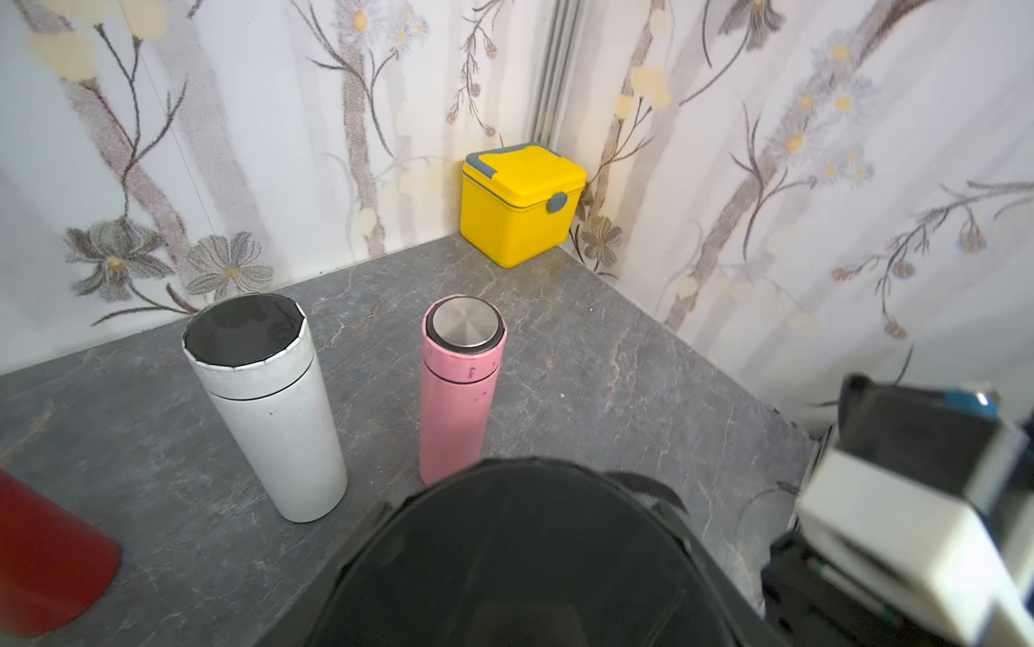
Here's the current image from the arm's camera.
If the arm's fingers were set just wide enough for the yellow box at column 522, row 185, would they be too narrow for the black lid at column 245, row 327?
No

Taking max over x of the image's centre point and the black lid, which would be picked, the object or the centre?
The centre

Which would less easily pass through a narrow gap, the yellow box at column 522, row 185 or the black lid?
The yellow box

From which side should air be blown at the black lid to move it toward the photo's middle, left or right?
Left

